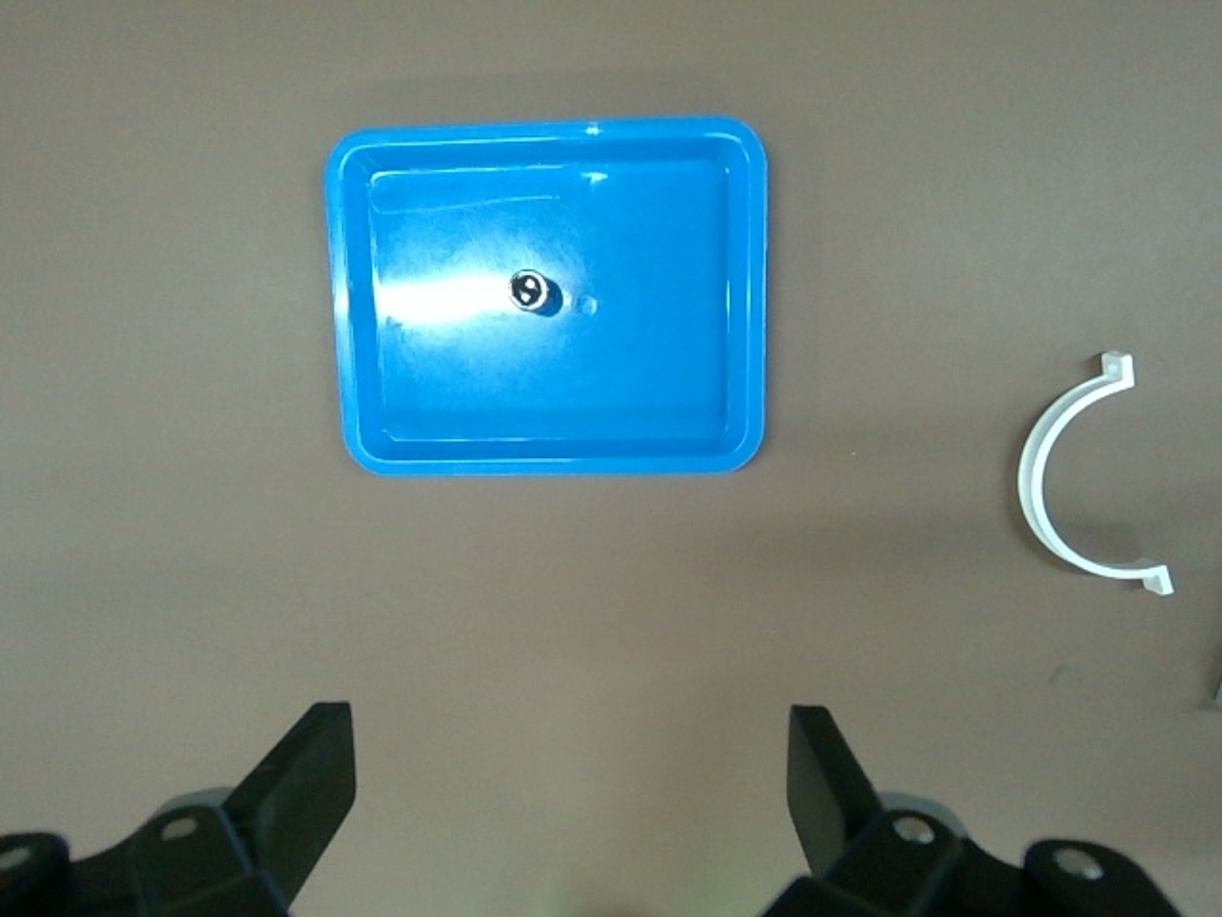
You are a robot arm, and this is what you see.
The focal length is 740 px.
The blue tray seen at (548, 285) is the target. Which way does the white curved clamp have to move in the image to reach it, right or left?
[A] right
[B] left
[B]
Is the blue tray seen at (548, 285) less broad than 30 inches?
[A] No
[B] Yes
[B]
